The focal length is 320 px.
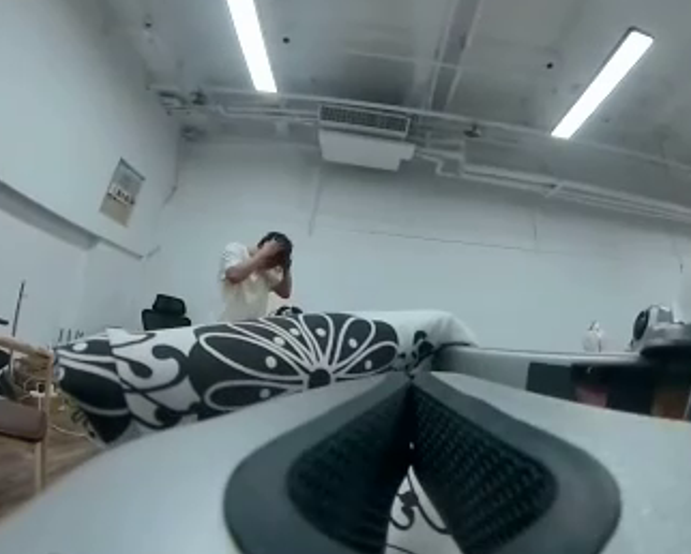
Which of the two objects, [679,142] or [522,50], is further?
[679,142]

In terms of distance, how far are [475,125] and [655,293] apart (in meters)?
3.442

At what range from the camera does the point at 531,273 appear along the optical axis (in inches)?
130.17

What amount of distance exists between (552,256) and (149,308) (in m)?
4.616

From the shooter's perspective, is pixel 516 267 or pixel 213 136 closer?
pixel 516 267

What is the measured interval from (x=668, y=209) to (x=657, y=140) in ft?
3.258

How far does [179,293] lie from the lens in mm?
3488

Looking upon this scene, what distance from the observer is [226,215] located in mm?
3603

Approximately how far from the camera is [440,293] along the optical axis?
3.346 metres

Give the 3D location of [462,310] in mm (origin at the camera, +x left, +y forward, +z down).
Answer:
(-1223, 3304, 380)

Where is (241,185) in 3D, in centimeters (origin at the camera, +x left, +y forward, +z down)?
(122.8, 365.5, -102.2)

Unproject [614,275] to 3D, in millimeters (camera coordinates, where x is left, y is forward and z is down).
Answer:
(-3335, 3222, 111)

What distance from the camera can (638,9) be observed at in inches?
56.27

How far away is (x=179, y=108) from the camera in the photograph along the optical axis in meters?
3.149

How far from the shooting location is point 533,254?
10.951 ft

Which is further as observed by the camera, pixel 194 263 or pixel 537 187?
pixel 194 263

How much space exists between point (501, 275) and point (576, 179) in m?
1.695

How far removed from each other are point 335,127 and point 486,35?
1.668 metres

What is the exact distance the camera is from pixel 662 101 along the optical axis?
223.8 cm

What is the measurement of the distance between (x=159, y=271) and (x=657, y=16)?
220.93 inches

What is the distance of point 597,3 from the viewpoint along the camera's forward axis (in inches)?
60.79
